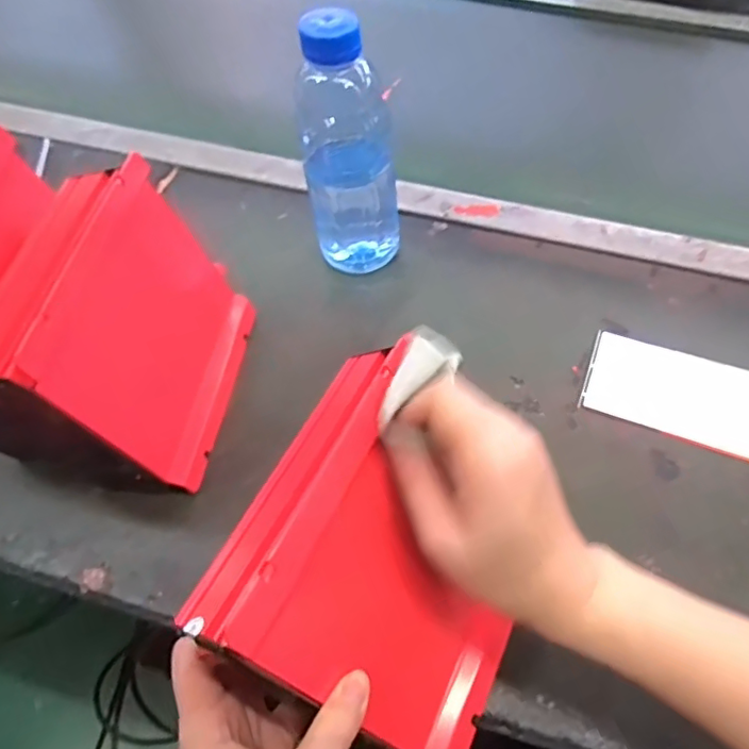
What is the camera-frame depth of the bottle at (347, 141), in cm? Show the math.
Edges: (330, 7), (362, 275)
Real size across the view ≈ 21.4 cm
Apparent size = √((362 - 330)² + (275 - 7)²) = 270 px
Focal length ≈ 610 px
Depth = focal length · real size / apparent size = 610 · 21.4 / 270 = 48.3 cm
